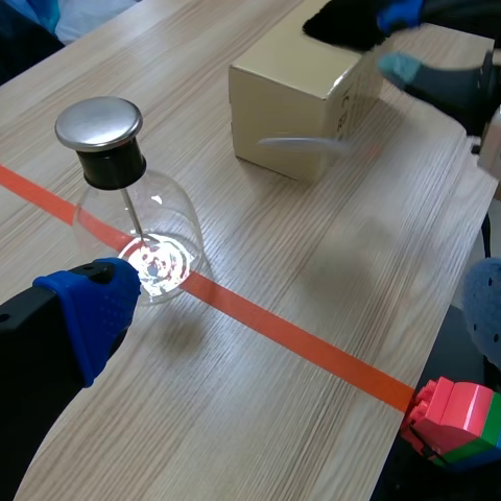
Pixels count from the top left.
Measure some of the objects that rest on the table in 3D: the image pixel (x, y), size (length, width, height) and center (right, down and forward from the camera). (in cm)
1. clear glass bottle: [126, 210], [7.9, 5.9, 15.5], [-8.3, -2.2, 30.0] cm

